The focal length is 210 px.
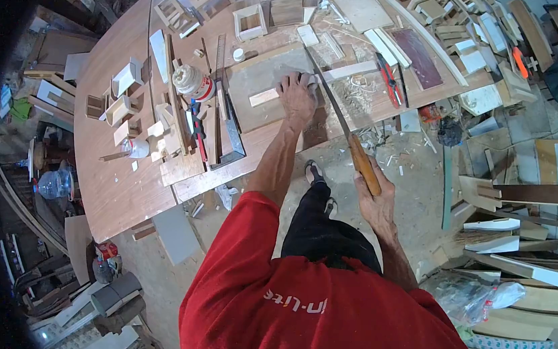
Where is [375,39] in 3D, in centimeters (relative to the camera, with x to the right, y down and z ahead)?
(26.8, -40.2, 46.5)

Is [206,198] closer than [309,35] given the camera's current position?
No

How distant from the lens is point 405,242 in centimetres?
120.6

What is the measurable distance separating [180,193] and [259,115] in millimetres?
347

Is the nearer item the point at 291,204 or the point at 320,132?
the point at 320,132

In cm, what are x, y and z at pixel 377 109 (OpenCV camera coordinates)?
(26.3, -17.9, 49.3)

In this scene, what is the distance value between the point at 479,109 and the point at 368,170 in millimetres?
546

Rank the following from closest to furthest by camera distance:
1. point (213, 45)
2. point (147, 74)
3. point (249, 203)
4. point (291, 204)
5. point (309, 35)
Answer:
point (249, 203) < point (309, 35) < point (213, 45) < point (147, 74) < point (291, 204)

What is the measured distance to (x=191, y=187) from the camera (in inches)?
23.63

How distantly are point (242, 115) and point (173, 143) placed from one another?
0.781ft

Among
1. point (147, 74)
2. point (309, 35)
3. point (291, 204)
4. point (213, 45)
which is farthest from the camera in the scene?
point (291, 204)

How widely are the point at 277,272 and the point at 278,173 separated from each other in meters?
0.178

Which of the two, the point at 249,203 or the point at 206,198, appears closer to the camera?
the point at 249,203

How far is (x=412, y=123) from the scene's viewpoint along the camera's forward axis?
108.3cm

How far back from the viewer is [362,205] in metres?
0.346

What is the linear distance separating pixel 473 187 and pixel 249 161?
1.417m

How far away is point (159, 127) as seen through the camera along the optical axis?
2.036 ft

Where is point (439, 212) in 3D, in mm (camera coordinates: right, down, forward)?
(1153, 289, 1157)

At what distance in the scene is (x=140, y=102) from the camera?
63.3cm

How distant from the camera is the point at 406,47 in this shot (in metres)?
0.444

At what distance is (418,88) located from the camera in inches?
18.26

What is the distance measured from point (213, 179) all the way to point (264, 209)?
309 mm

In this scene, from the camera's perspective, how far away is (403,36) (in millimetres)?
442
